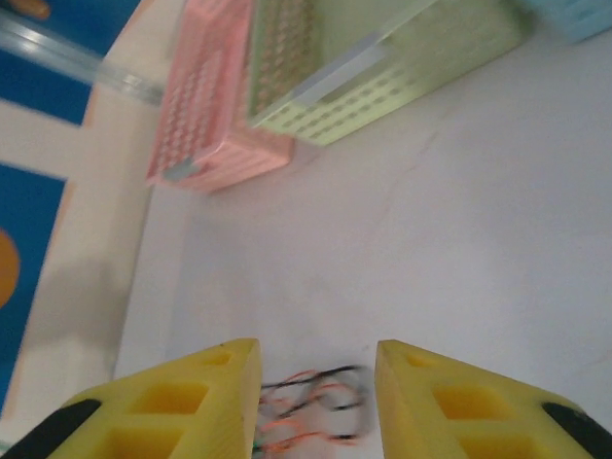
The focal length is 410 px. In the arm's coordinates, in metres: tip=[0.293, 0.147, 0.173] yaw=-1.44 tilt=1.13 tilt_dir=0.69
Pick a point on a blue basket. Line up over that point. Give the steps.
Blue basket: at (583, 1)
Going straight down, the gripper lands at: (565, 373)
Offset right in the picture ≈ 0.058 m
Offset up in the picture ≈ 0.169 m
Picture right, in the arm's axes = (cos(yaw), sin(yaw)) = (cos(-1.44), sin(-1.44)) = (0.130, -0.991)
Picture up, in the arm's axes = (-sin(yaw), cos(yaw)) = (0.991, 0.130)
Move = offset right × picture right + offset up × picture up = 0.058 × (0.130, -0.991) + 0.169 × (0.991, 0.130) = (0.175, -0.036) m
Target = tip + move = (0.293, 0.147) + (0.175, -0.036) = (0.468, 0.111) m
Distance to move = √(0.175² + (-0.036)²) = 0.179 m
Already lined up (within 0.02 m)? 0.179 ≥ 0.02, so no
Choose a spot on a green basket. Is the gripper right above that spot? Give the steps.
Green basket: at (322, 47)
Going straight down, the gripper lands at: (565, 373)
Offset right in the picture ≈ -0.159 m
Offset up in the picture ≈ 0.318 m
Picture right, in the arm's axes = (cos(yaw), sin(yaw)) = (cos(-1.44), sin(-1.44)) = (0.130, -0.991)
Picture up, in the arm's axes = (-sin(yaw), cos(yaw)) = (0.991, 0.130)
Move = offset right × picture right + offset up × picture up = -0.159 × (0.130, -0.991) + 0.318 × (0.991, 0.130) = (0.294, 0.199) m
Target = tip + move = (0.293, 0.147) + (0.294, 0.199) = (0.587, 0.346) m
Distance to move = √(0.294² + 0.199²) = 0.355 m
Lined up (within 0.02 m)? 0.355 ≥ 0.02, so no
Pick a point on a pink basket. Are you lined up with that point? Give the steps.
Pink basket: at (208, 150)
Going straight down, the gripper lands at: (565, 373)
Offset right in the picture ≈ -0.237 m
Offset up in the picture ≈ 0.198 m
Picture right, in the arm's axes = (cos(yaw), sin(yaw)) = (cos(-1.44), sin(-1.44)) = (0.130, -0.991)
Picture up, in the arm's axes = (-sin(yaw), cos(yaw)) = (0.991, 0.130)
Move = offset right × picture right + offset up × picture up = -0.237 × (0.130, -0.991) + 0.198 × (0.991, 0.130) = (0.165, 0.261) m
Target = tip + move = (0.293, 0.147) + (0.165, 0.261) = (0.458, 0.408) m
Distance to move = √(0.165² + 0.261²) = 0.309 m
Lined up (within 0.02 m)? 0.309 ≥ 0.02, so no
